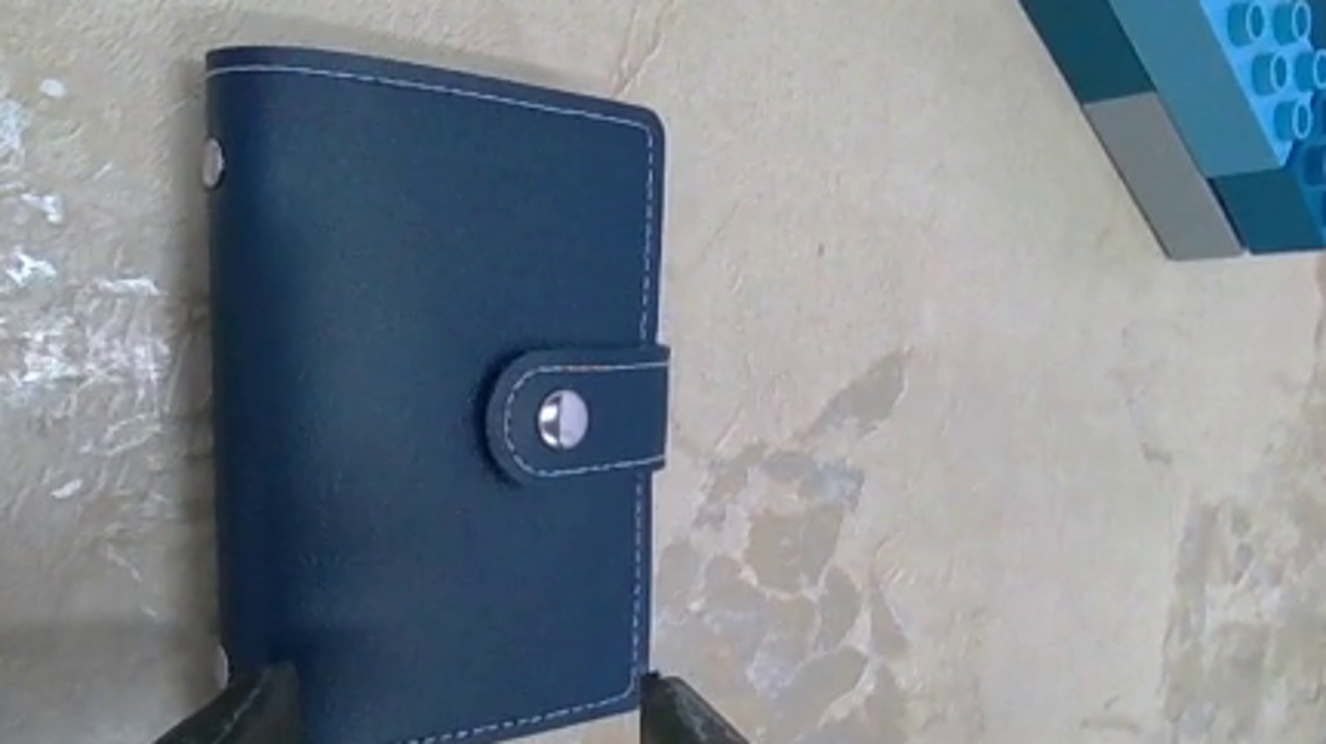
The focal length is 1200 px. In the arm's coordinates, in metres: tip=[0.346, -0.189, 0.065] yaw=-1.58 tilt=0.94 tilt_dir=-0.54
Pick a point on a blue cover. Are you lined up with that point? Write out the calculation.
Blue cover: pixel (432, 238)
Where the gripper would land if lowered straight down: (342, 654)
Gap right in the image ≈ 0.013 m
Gap up in the image ≈ 0.061 m
Image right, in the arm's axes = (cos(yaw), sin(yaw)) = (cos(-1.58), sin(-1.58)) = (-0.009, -1.000)
Image up, in the arm's axes = (-sin(yaw), cos(yaw)) = (1.000, -0.009)
Move = gap right × image right + gap up × image up = 0.013 × (-0.009, -1.000) + 0.061 × (1.000, -0.009) = (0.061, -0.014) m
Goal = tip + move = (0.346, -0.189) + (0.061, -0.014) = (0.407, -0.203) m
Distance to move = √(0.061² + (-0.014)²) = 0.063 m
Lined up (within 0.02 m)? 0.063 ≥ 0.02, so no
